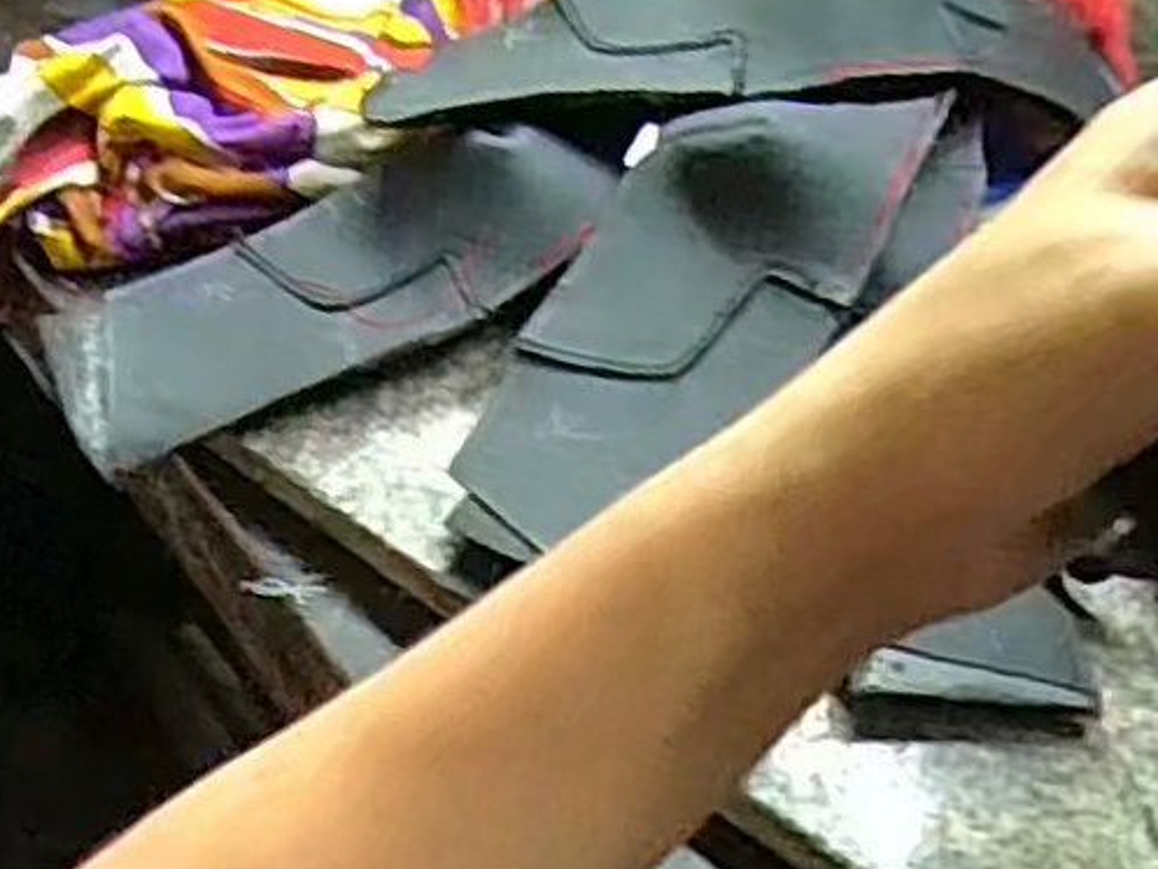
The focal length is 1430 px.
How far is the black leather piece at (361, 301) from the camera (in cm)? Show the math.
Opposite edges: (58, 401), (605, 164)
Real span ≈ 19.4 cm
Span in the image = √((605 - 58)² + (401 - 164)²) = 596 px
Distance = focal length × real span / span in the image = 1430 × 19.4 / 596 = 46.5 cm
